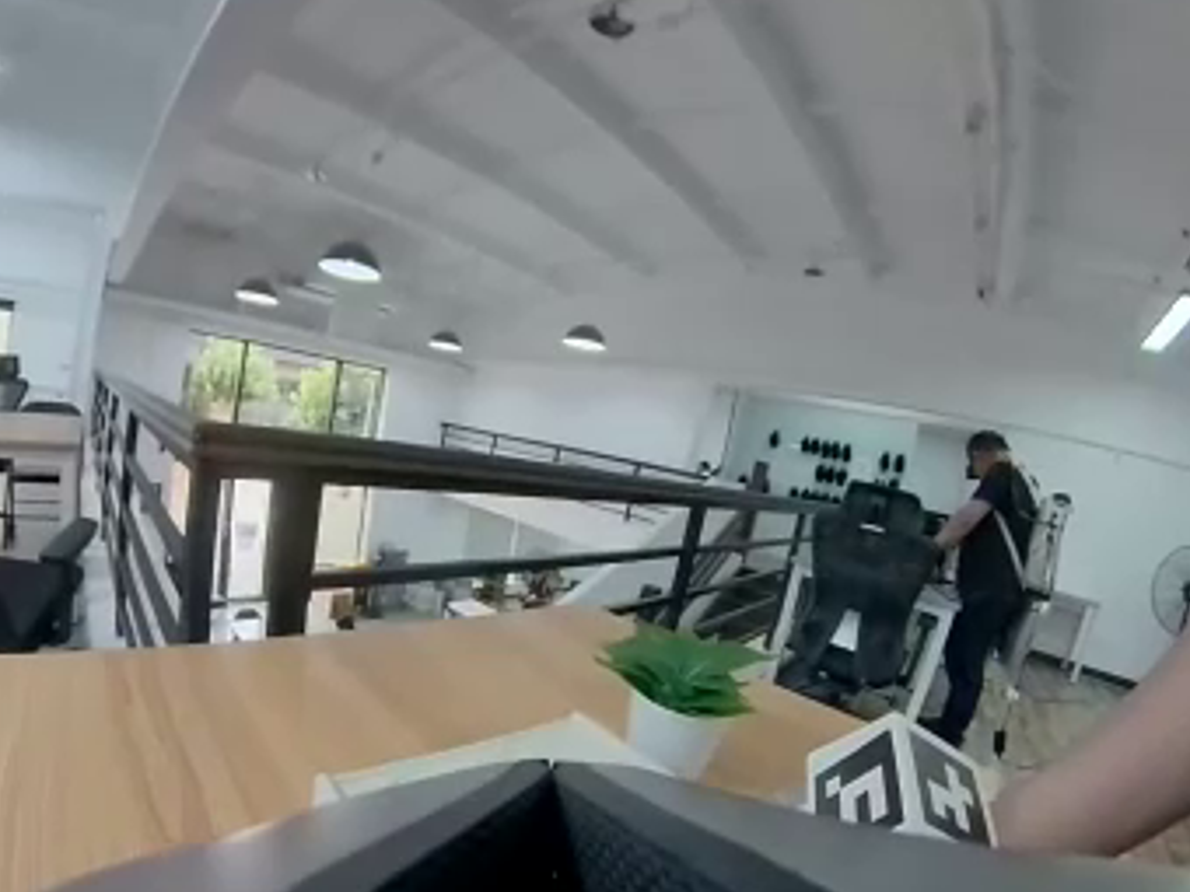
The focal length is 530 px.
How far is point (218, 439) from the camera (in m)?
0.671
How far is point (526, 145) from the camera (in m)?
4.513
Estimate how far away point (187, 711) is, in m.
0.456
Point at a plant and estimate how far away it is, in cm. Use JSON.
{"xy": [680, 673], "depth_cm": 52.3}
